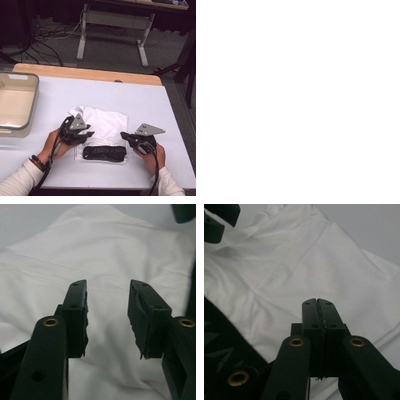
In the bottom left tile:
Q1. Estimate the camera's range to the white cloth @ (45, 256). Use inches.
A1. 7.7 inches

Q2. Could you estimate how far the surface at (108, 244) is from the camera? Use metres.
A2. 0.203 metres

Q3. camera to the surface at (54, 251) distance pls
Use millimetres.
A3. 199 millimetres

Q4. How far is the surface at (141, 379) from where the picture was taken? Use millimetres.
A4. 122 millimetres

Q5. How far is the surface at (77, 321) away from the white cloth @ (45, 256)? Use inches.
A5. 5.5 inches

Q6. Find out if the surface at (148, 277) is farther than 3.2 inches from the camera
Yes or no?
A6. yes

